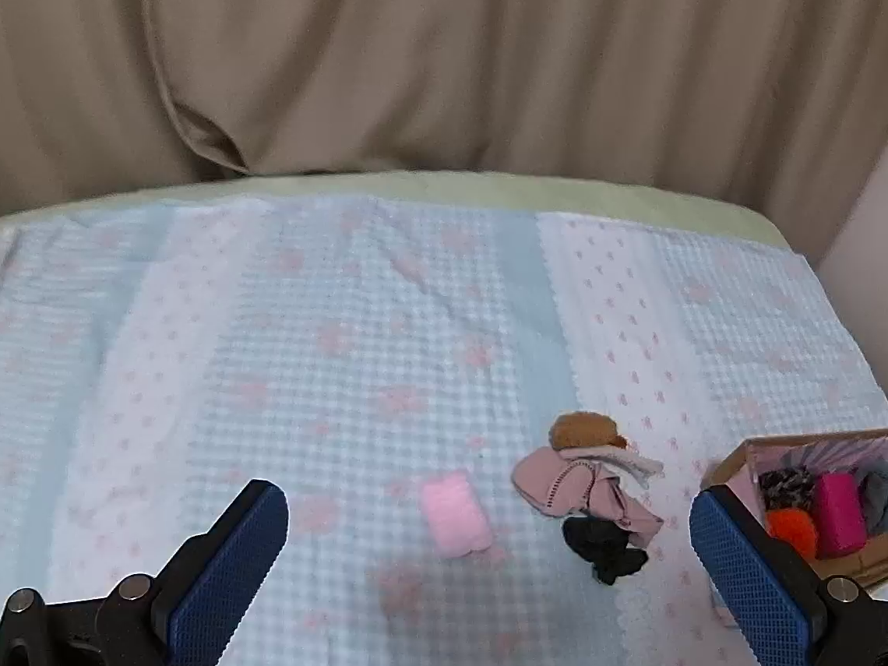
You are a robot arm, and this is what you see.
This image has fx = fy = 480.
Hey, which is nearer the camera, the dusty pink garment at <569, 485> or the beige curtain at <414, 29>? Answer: the dusty pink garment
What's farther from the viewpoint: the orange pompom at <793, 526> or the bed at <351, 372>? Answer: the bed
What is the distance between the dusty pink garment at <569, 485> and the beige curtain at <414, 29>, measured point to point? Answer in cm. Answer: 65.1 cm
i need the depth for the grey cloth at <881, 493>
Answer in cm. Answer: 40.8 cm
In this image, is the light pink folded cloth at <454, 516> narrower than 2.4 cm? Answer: no
